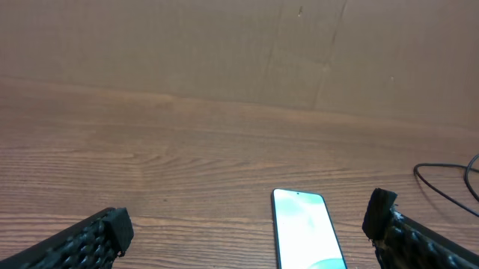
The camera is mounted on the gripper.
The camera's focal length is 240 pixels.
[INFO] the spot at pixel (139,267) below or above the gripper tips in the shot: below
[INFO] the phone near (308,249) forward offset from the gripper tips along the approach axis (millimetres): 118
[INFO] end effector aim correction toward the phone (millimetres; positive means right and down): [+78, +165]
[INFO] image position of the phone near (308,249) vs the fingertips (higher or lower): lower
